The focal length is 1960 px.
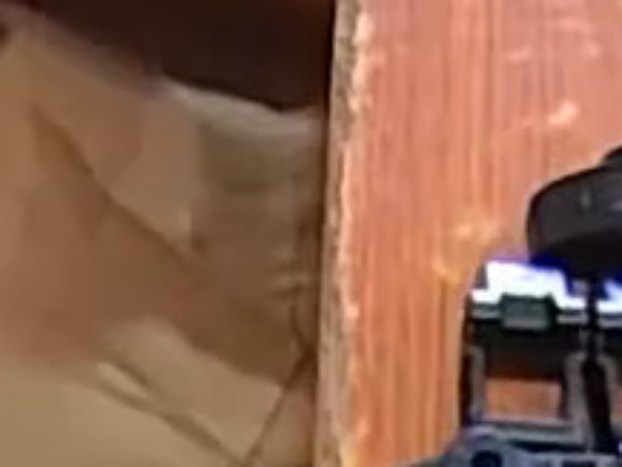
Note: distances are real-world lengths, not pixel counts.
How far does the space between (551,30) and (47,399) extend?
54.8 cm

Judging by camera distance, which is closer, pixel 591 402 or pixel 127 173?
pixel 591 402

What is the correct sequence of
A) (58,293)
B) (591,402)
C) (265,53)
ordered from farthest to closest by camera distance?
(58,293), (265,53), (591,402)

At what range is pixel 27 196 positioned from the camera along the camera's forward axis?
0.91 meters

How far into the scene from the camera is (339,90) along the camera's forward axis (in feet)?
1.41

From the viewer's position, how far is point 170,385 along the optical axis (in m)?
0.90

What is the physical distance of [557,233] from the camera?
395 millimetres

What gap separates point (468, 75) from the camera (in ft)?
1.42

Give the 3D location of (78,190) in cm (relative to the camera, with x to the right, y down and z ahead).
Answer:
(-10.5, -2.0, 88.5)

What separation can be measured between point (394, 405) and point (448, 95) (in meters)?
0.08

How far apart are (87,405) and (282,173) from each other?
213mm

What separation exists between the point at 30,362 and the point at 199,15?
23.1 cm

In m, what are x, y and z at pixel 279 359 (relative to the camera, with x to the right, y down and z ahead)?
(-0.014, 0.056, 0.865)

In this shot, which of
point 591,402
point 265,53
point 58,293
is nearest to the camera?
point 591,402

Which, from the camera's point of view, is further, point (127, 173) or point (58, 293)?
point (58, 293)

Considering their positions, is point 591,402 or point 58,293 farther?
point 58,293

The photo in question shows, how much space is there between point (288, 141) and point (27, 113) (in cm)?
17.0

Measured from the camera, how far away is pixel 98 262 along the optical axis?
89.2 centimetres

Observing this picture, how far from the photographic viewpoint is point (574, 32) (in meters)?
0.44

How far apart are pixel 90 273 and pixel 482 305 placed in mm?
543

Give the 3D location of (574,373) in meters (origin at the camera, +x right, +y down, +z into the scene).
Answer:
(0.049, 0.026, 0.368)

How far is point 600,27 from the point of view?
439 millimetres

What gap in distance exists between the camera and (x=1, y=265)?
0.94 meters
